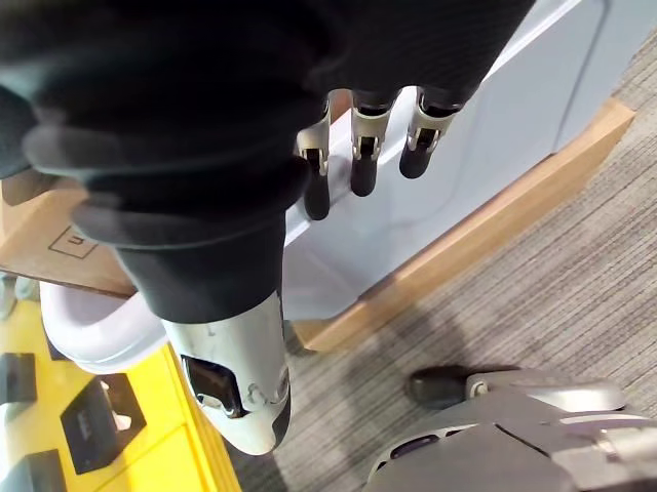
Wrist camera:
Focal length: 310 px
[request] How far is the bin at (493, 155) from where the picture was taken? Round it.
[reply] around 29 cm
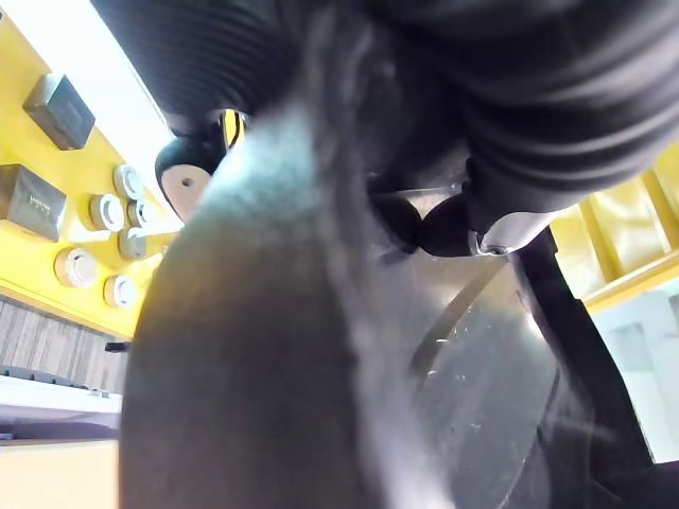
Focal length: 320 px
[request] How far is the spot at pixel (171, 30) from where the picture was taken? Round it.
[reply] around 6 cm
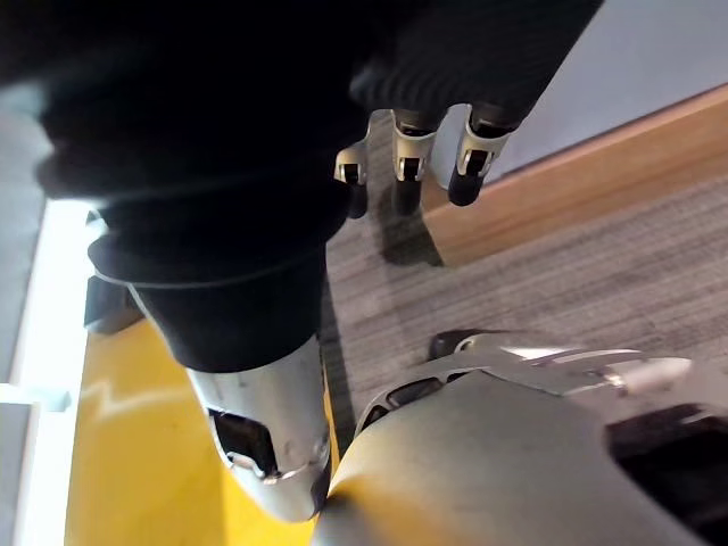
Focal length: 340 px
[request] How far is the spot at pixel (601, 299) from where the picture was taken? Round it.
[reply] around 54 cm
